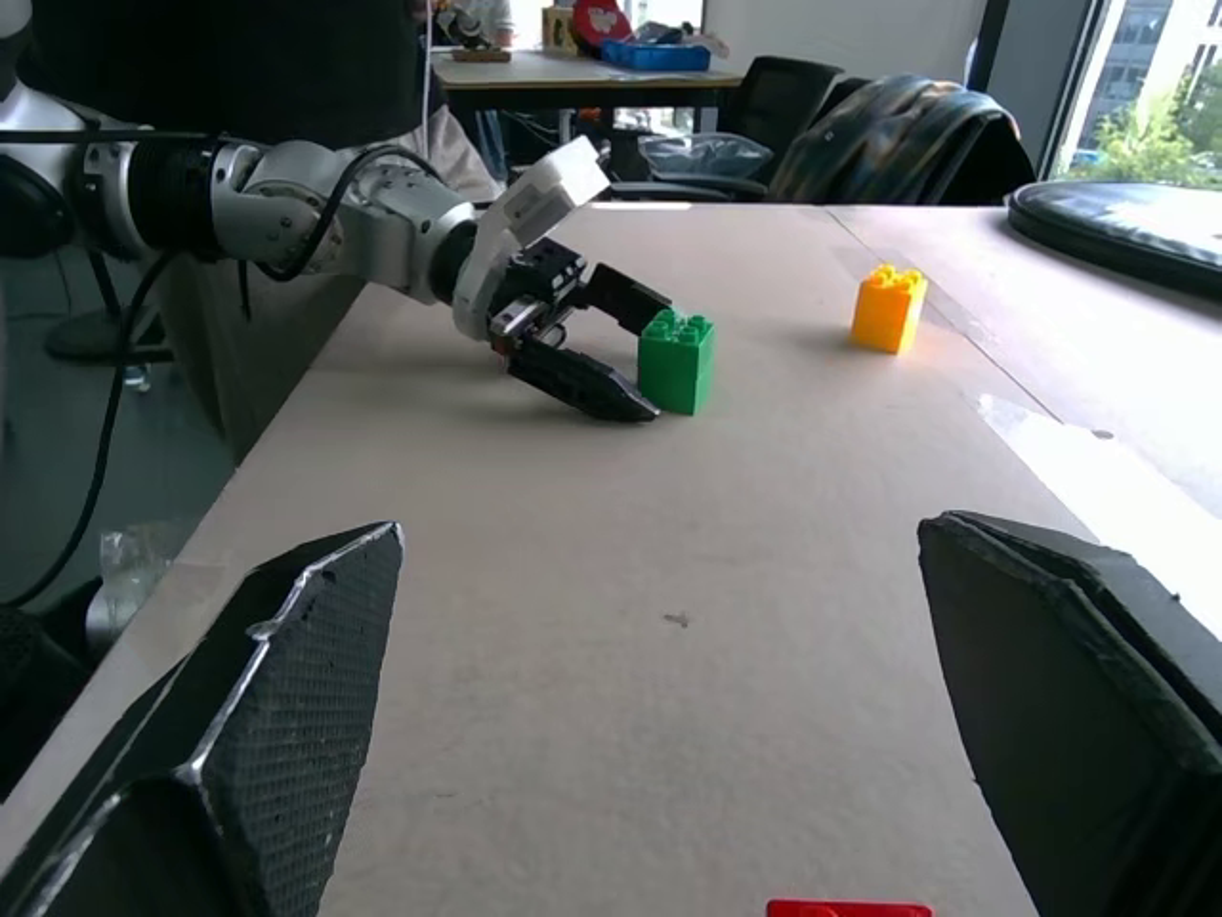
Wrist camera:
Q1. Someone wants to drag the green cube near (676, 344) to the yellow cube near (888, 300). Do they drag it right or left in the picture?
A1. Right

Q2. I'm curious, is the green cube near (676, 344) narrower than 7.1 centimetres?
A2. Yes

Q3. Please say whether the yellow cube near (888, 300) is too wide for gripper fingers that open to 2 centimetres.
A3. Yes

